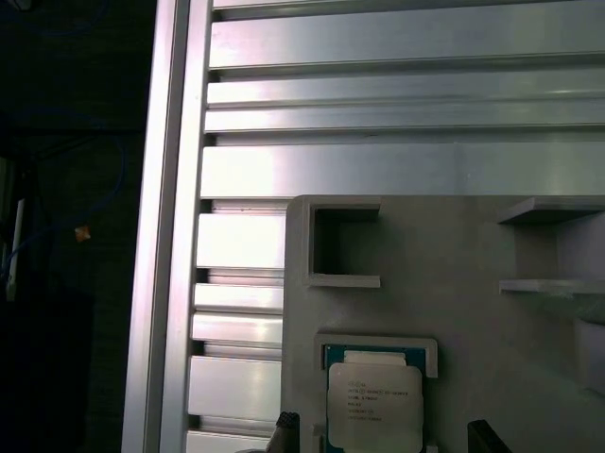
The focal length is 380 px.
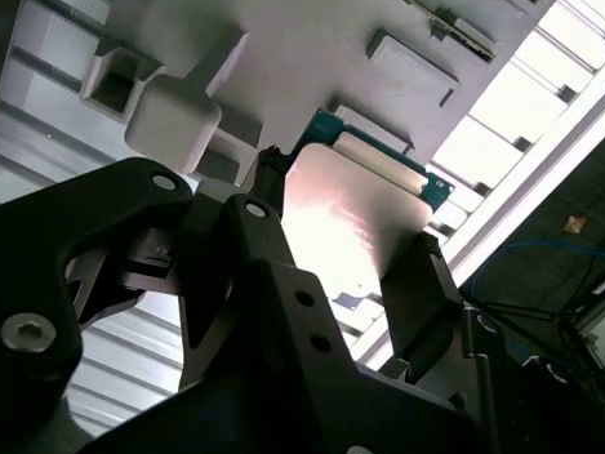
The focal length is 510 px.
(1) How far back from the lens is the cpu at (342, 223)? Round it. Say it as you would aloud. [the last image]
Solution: Fifteen centimetres
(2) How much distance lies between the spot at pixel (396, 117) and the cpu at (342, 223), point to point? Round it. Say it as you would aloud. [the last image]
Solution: Nineteen centimetres
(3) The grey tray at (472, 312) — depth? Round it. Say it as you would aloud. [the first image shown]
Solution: Eighteen centimetres
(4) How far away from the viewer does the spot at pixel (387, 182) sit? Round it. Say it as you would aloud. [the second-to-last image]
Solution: Twenty centimetres
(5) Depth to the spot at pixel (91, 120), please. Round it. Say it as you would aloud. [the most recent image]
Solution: Thirty-four centimetres
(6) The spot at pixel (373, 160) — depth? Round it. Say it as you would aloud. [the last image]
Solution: Fifteen centimetres
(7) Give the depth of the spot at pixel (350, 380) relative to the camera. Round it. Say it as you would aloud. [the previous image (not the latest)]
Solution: Eighteen centimetres
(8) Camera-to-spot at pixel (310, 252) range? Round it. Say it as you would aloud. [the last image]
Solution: Fifteen centimetres
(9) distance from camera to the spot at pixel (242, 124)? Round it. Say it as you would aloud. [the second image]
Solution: Thirty-two centimetres
